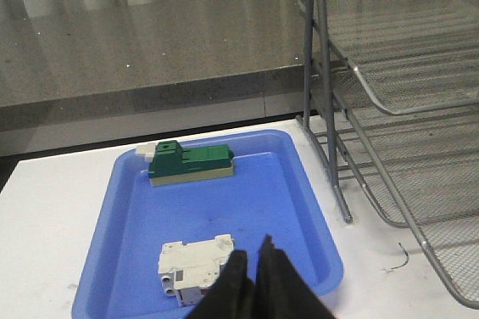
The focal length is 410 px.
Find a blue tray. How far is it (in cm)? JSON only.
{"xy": [269, 198], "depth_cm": 54.3}
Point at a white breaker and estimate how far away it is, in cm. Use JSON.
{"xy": [189, 266], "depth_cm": 40.9}
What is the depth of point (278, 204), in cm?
53.0
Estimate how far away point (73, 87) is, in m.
0.679
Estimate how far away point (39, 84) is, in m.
0.708
